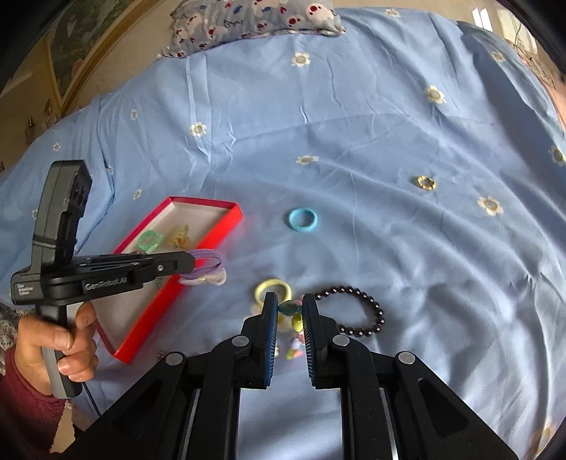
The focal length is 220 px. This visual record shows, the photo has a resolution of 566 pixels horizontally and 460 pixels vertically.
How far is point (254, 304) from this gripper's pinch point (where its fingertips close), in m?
0.097

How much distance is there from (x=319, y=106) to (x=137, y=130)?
611 mm

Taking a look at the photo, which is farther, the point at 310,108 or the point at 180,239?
the point at 310,108

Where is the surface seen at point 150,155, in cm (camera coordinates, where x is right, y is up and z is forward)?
(-45.1, 28.8, 57.2)

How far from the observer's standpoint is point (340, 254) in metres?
0.228

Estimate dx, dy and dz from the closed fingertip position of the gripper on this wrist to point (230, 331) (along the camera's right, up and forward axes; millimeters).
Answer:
(-58, -50, 68)

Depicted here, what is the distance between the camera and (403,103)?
1.129 feet

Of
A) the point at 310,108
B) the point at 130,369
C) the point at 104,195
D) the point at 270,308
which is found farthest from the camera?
the point at 104,195

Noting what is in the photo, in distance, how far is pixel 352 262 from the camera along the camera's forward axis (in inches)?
8.51

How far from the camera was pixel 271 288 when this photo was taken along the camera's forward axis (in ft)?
0.736

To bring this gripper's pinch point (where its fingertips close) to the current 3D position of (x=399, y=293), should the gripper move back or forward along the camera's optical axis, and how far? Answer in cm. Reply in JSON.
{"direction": "forward", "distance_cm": 4.8}

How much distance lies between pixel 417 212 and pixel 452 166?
6.90 inches

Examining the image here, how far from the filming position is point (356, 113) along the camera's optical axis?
38.9 cm

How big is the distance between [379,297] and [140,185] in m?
0.779

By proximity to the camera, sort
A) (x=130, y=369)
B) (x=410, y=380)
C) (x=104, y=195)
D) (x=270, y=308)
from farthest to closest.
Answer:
(x=104, y=195), (x=130, y=369), (x=270, y=308), (x=410, y=380)

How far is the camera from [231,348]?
0.075 meters

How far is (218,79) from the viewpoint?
1.469ft

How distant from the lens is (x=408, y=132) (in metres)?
0.341

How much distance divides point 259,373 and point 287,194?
280 millimetres

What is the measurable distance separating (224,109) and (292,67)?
209 mm

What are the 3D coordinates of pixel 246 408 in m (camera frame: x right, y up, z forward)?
(-0.033, -0.128, 0.131)

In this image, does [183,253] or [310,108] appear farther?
[310,108]

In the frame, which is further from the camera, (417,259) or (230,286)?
(230,286)

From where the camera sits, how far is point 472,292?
0.142 metres

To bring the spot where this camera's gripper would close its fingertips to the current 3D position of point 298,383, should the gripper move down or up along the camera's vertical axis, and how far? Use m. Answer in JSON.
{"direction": "down", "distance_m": 0.072}

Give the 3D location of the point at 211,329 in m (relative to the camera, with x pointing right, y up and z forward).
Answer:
(-0.078, -0.089, 0.202)

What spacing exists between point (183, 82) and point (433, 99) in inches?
25.53
